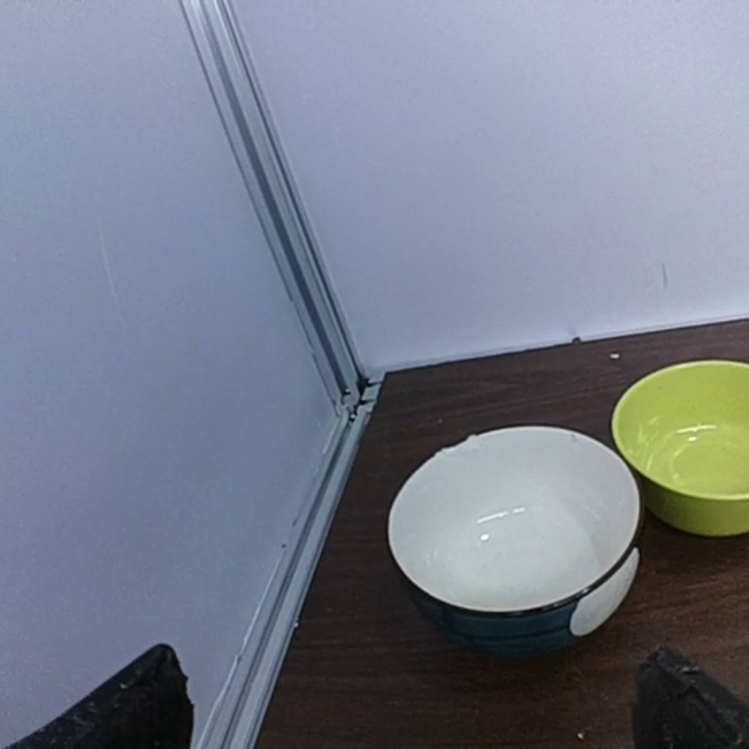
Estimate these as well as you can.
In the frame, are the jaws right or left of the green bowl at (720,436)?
left
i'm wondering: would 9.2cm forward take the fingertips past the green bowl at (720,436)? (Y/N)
N
